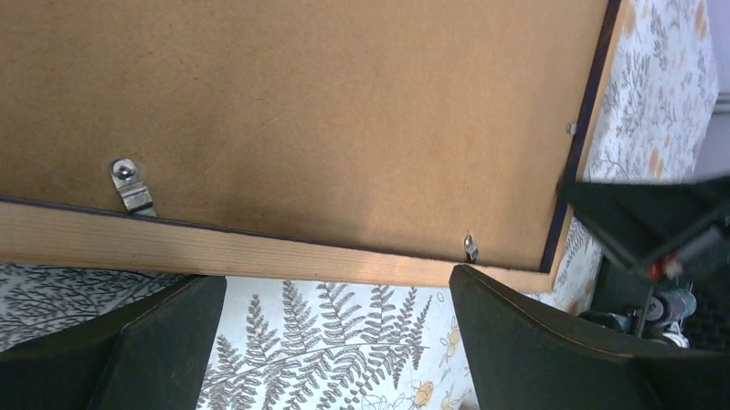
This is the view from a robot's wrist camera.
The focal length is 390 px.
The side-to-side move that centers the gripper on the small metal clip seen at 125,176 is 0.065 metres left.
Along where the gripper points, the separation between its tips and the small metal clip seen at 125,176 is 0.006 metres.
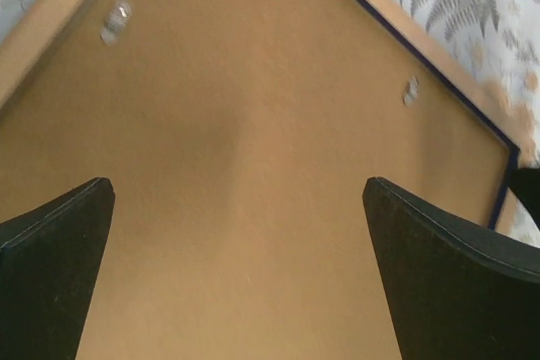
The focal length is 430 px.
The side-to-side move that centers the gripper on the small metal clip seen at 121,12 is 0.060 metres left.
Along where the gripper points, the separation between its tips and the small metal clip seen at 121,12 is 0.099 metres.
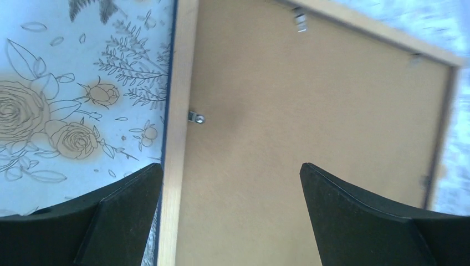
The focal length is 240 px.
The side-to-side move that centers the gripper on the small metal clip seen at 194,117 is 0.033 metres left.
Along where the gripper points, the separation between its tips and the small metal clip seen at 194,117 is 0.061 metres.
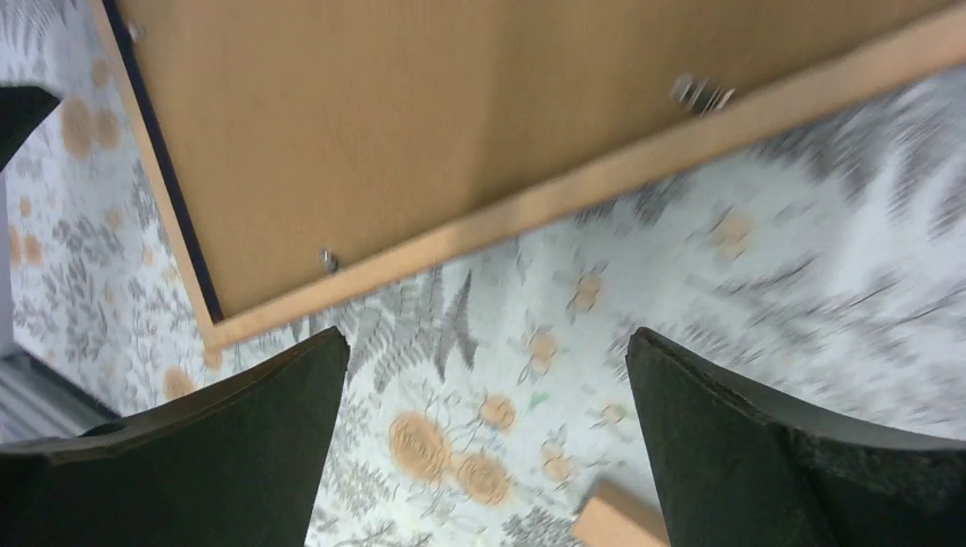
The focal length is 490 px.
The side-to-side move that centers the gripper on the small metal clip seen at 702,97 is 0.081 metres right.
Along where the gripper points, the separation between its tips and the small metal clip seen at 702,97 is 0.087 metres.
